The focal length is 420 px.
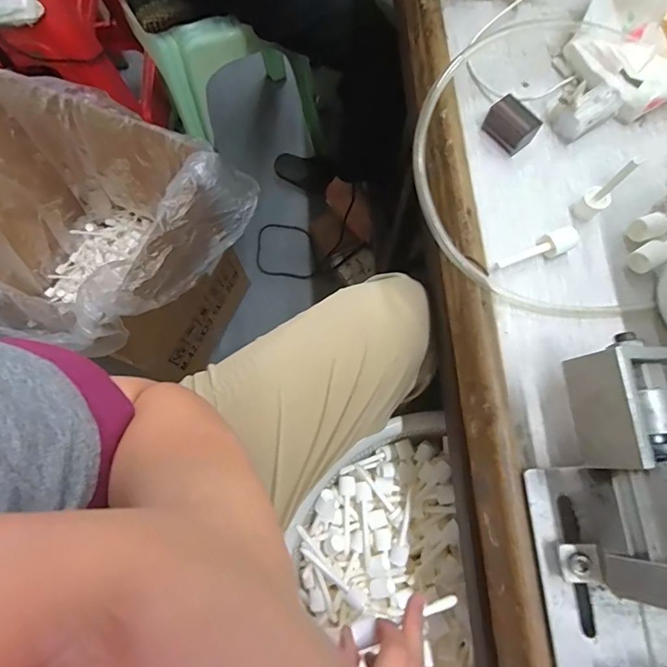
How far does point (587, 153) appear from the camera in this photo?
35.9 centimetres

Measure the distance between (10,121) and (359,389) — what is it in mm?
838

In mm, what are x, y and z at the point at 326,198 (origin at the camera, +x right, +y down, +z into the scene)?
(-19, -339, 1067)

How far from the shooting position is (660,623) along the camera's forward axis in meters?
0.238

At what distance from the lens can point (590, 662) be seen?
24.4 cm

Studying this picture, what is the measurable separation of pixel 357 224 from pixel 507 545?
0.843m

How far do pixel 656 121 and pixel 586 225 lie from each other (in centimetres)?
12.4

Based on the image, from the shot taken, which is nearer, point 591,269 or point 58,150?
point 591,269

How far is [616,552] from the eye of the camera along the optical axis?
22.3cm

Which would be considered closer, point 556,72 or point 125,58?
point 556,72

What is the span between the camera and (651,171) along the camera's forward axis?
13.98 inches

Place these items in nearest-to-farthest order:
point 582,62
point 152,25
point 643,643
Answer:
point 643,643 < point 582,62 < point 152,25

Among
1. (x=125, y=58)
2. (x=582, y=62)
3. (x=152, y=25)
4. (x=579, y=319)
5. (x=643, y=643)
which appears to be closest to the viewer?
(x=643, y=643)

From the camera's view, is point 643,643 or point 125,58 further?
point 125,58

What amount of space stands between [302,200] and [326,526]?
2.884 ft

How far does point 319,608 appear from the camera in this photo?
1.464 feet

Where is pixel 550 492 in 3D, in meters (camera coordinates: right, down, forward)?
(0.139, 0.101, 0.270)

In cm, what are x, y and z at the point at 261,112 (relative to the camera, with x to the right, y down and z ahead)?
(-21.2, -65.2, 124.9)

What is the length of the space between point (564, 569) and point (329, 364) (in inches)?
8.49

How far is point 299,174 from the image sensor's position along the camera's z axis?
3.707 ft

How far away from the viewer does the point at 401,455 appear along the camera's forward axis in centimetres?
50.5

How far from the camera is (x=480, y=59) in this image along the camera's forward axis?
1.248 ft

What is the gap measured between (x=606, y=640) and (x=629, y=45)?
0.426 meters
